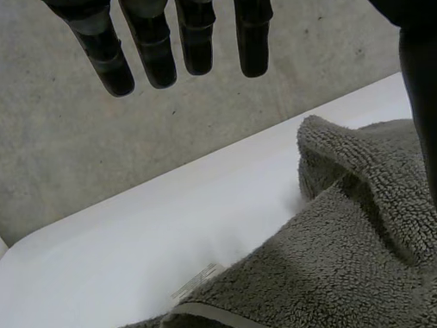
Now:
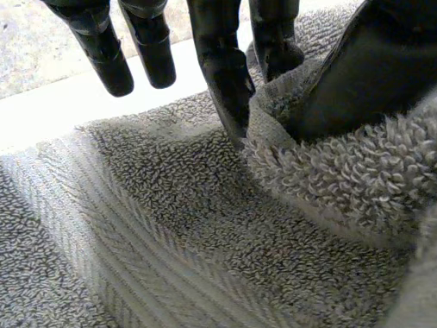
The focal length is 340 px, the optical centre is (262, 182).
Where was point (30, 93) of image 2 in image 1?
[189, 166]
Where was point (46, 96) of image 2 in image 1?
[206, 169]
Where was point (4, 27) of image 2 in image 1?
[173, 113]
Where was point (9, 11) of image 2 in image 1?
[177, 100]
